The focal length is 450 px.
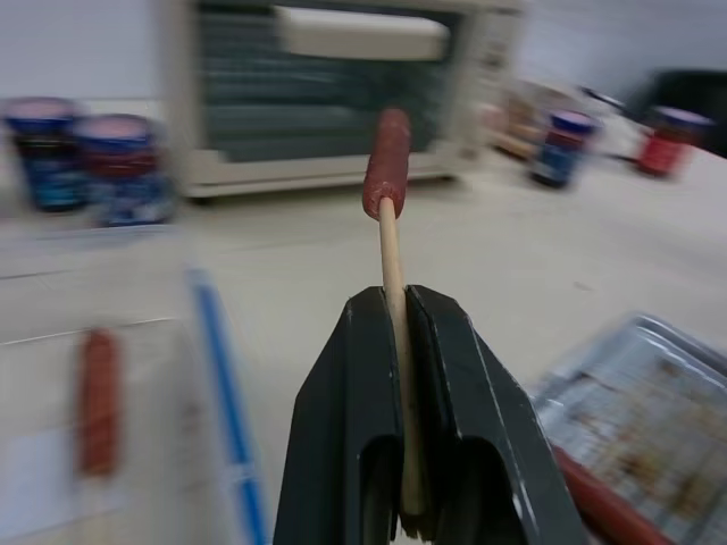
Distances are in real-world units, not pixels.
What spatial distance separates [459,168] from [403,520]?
0.44 m

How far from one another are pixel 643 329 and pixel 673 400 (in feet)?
0.23

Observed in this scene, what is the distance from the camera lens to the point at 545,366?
0.29 metres

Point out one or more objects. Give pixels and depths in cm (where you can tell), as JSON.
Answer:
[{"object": "thin pale wooden skewer", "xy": [392, 256]}, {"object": "slim dark reddish-brown sausage", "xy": [385, 164], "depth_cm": 13.8}]

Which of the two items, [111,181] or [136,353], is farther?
[111,181]

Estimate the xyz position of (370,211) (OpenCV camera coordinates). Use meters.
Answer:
(0.004, -0.018, 0.127)

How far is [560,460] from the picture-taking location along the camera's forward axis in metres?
0.21

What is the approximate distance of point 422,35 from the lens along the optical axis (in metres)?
0.35

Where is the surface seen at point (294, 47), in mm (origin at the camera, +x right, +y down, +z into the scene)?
(-45, -163, 320)

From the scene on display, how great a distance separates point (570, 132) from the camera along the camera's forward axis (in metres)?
0.49

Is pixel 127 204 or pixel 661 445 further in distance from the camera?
pixel 127 204

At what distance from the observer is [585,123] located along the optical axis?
0.49 meters

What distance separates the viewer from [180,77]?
0.32m

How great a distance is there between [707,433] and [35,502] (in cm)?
34.9

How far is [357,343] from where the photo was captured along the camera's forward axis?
7.1cm

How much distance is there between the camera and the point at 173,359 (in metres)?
0.26

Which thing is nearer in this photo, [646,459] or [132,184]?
[646,459]

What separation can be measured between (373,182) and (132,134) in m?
0.26
